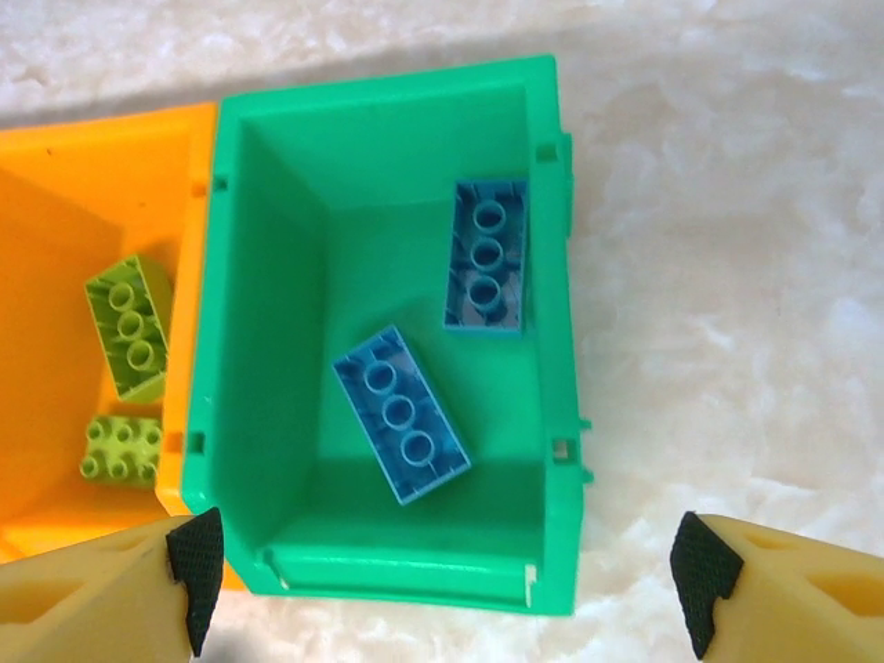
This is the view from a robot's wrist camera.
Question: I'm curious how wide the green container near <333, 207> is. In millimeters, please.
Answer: 119 mm

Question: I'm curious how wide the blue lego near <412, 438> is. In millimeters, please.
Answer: 30 mm

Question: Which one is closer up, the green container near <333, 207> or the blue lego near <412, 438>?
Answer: the blue lego

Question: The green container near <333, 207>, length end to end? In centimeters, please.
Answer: 18 cm

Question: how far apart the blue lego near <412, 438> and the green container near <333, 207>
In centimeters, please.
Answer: 12 cm

